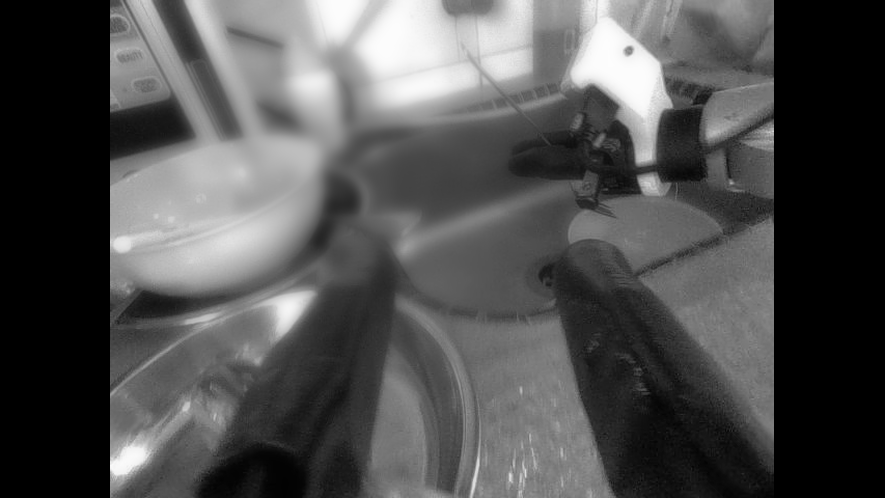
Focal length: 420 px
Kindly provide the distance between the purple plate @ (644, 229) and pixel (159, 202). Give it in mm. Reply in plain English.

Roughly 425 mm.

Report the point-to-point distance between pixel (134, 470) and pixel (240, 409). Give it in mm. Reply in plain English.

151 mm

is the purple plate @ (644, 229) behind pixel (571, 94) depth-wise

yes

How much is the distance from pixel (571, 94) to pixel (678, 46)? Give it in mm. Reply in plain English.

I'd say 351 mm.

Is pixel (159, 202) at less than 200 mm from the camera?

no

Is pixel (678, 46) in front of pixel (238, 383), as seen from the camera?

no

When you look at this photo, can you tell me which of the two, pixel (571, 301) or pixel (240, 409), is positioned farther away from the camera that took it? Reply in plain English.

I think pixel (571, 301).

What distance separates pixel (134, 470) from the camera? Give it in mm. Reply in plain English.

163 mm or so.

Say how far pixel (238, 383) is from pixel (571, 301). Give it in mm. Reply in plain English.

approx 160 mm

